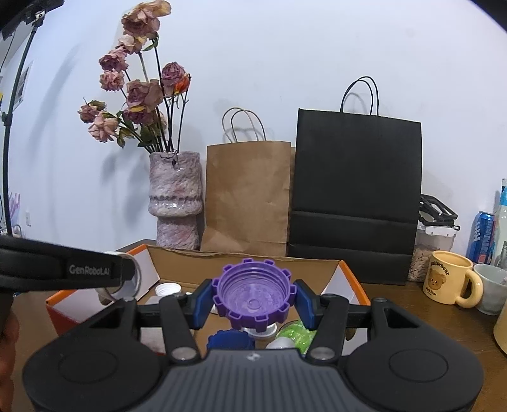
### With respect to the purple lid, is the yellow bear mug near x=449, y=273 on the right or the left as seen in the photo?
right

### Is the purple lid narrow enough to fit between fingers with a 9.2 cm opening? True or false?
True.

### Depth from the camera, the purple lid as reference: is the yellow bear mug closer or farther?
farther

